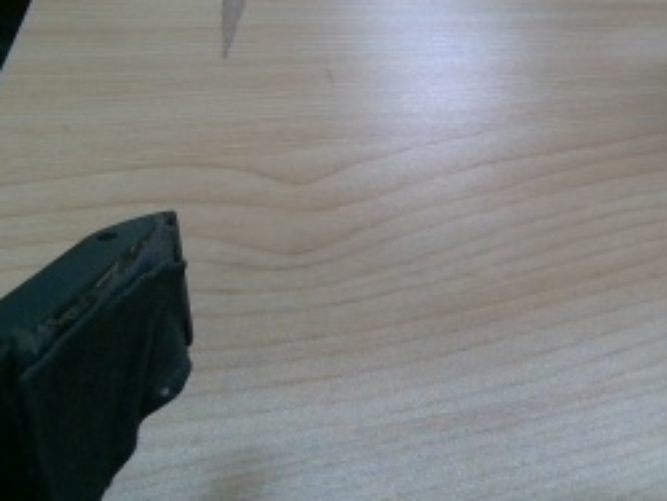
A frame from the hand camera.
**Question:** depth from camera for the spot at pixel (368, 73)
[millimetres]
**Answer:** Around 191 mm

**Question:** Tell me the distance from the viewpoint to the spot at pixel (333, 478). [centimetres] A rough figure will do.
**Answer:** Around 11 cm

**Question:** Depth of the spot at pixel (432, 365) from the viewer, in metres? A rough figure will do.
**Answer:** Around 0.12 m

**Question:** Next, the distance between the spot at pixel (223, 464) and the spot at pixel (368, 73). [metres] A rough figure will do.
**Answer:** Around 0.13 m

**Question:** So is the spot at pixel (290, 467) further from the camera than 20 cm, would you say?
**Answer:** No

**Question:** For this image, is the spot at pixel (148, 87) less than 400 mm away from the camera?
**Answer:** Yes

